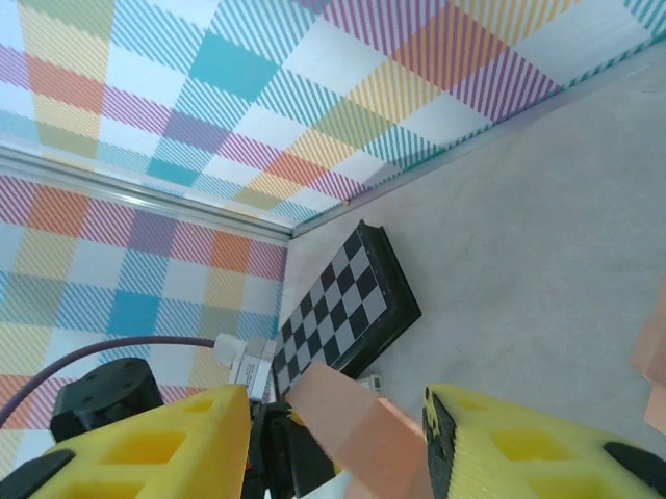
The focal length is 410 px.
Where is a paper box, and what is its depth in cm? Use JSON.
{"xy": [366, 436], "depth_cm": 19.5}
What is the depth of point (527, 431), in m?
0.069
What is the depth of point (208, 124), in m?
0.607
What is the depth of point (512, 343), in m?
0.420
